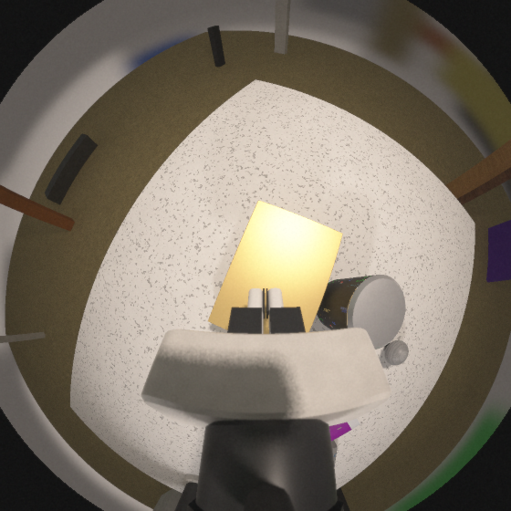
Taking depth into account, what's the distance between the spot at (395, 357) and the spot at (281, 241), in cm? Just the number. 25.0
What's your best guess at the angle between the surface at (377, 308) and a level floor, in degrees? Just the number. 0
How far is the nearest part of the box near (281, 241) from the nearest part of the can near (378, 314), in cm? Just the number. 0.6
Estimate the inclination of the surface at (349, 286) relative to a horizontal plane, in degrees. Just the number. 90
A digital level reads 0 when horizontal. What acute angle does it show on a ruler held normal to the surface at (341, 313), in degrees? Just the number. 0
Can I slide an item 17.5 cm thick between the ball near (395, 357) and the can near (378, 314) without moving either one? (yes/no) no
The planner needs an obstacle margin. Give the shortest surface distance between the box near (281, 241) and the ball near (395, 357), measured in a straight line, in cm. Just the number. 15.5
